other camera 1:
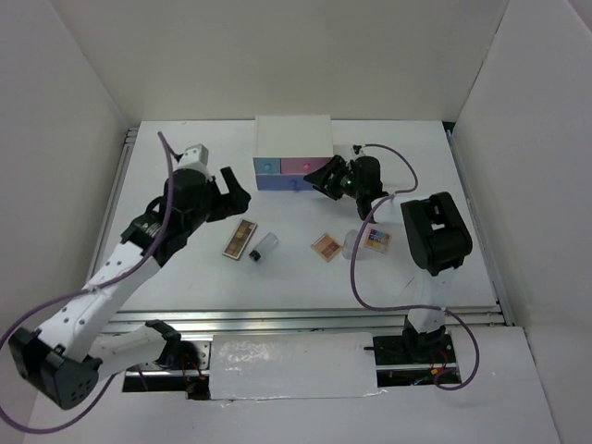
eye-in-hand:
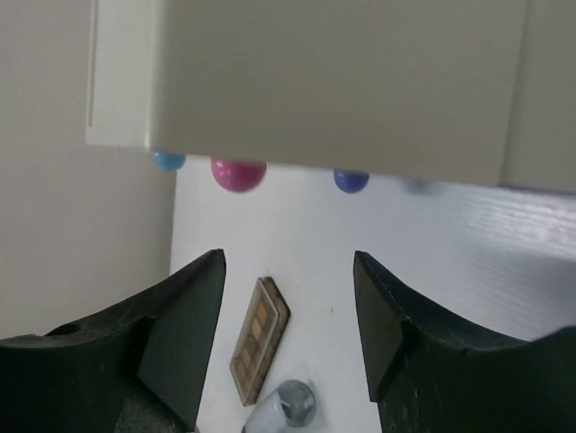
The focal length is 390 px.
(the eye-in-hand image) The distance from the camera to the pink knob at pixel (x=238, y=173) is 13.3 centimetres.
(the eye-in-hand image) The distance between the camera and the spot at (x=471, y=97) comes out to 8.1 centimetres.
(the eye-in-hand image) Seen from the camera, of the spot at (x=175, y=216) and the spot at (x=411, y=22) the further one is the spot at (x=175, y=216).
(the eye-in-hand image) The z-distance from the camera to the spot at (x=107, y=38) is 21.4 centimetres.
